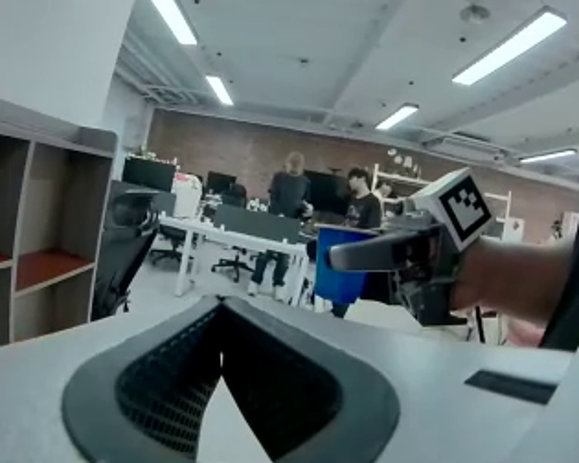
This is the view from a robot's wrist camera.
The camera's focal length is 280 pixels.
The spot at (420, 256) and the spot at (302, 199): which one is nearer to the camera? That would be the spot at (420, 256).
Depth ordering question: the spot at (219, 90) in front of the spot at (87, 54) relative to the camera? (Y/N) N
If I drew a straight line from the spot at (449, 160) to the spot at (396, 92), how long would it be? My estimate is 2.11 metres.
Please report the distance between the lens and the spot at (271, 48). The spot at (271, 48) sits about 2.78 metres away.
